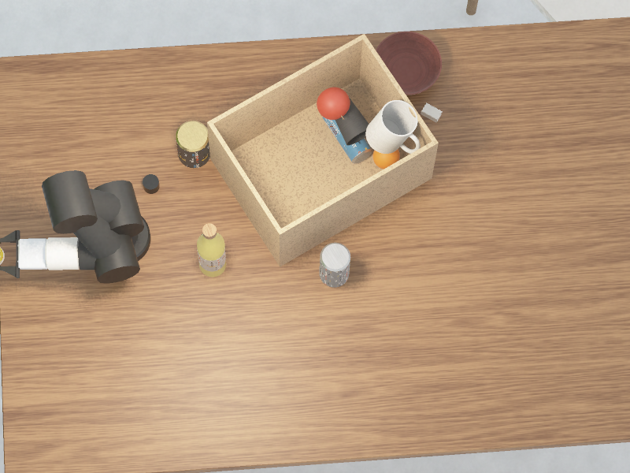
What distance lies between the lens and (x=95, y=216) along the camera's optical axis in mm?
4505

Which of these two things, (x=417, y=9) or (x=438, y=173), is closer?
(x=438, y=173)

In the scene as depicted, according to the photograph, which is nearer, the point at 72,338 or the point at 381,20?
the point at 72,338

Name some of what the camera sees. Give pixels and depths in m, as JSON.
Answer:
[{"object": "cylinder", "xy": [150, 184], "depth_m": 4.851}, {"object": "bottle", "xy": [211, 251], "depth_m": 4.668}]

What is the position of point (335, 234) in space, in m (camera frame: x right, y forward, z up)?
(0.045, 4.847, 0.004)

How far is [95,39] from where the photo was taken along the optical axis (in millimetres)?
5992

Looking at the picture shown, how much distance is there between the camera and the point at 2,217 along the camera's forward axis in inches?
190.98

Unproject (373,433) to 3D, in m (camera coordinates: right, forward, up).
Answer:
(0.127, 4.703, -0.426)

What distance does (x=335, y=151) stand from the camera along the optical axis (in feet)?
16.108

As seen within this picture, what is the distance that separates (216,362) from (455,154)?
720mm

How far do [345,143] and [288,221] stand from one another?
216mm

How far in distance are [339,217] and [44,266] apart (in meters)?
0.646

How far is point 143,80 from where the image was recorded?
16.280ft

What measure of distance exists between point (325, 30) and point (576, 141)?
126.9cm

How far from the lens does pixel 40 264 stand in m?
4.662

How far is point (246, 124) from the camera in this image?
15.805ft

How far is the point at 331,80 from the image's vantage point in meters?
4.877
